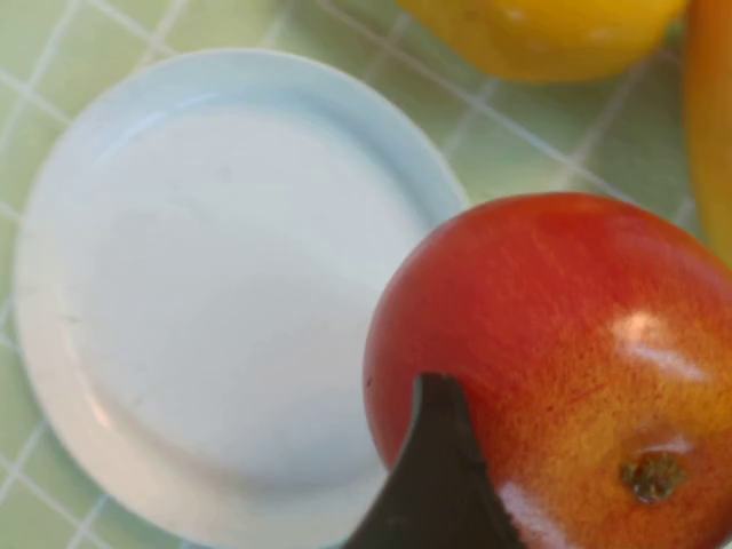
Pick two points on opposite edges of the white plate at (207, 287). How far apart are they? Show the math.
True span ≈ 18.6 cm
Edges: (149, 522), (291, 56)
Apparent span = √((291 - 149)² + (522 - 56)²) = 487 px
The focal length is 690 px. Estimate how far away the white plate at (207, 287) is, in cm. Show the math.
Distance from the camera = focal length × true span / apparent span = 690 × 18.6 / 487 = 26.4 cm
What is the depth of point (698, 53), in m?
0.205
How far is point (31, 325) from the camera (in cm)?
28.2
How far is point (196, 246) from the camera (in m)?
0.282
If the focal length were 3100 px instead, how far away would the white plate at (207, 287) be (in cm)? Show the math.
Distance from the camera = focal length × true span / apparent span = 3100 × 18.6 / 487 = 118.4 cm
